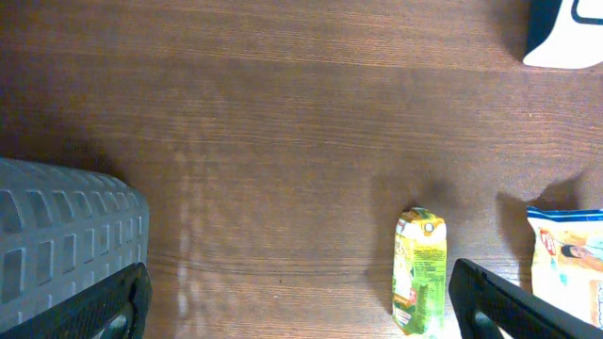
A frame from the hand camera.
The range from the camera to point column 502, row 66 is 388 mm.
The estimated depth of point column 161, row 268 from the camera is 377 mm.
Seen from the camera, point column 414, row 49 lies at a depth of 388 mm.
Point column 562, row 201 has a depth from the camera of 385 mm.
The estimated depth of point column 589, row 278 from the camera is 379 mm.
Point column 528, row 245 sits 383 mm from the camera.
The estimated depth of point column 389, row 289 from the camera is 379 mm.
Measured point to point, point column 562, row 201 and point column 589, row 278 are 100 mm apart.
